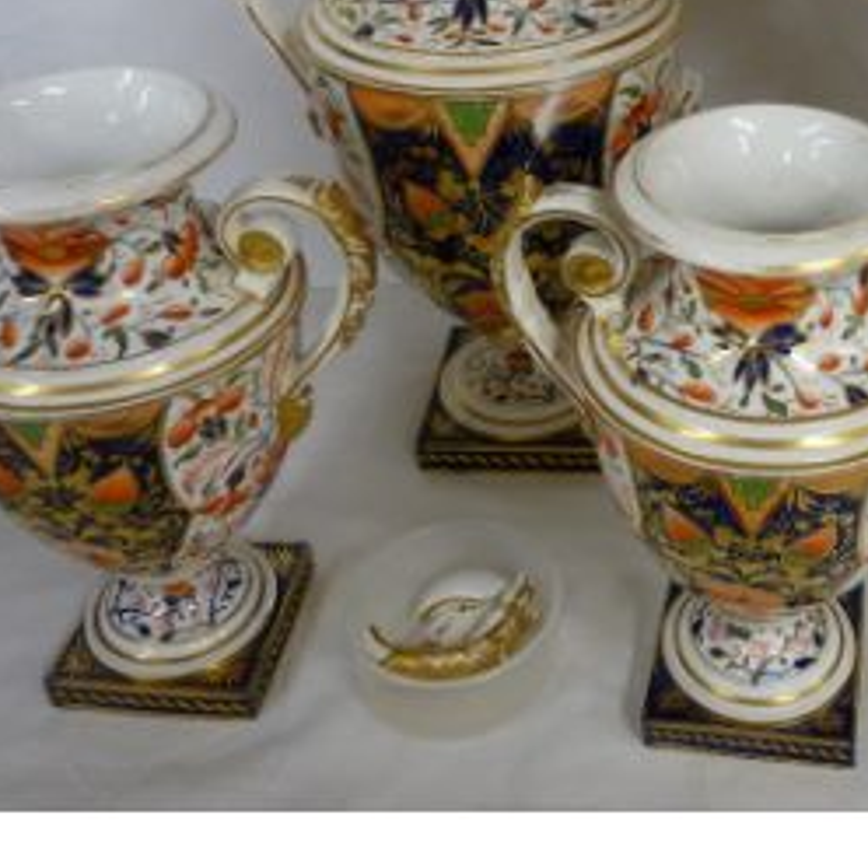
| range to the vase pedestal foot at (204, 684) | 0.63 m |
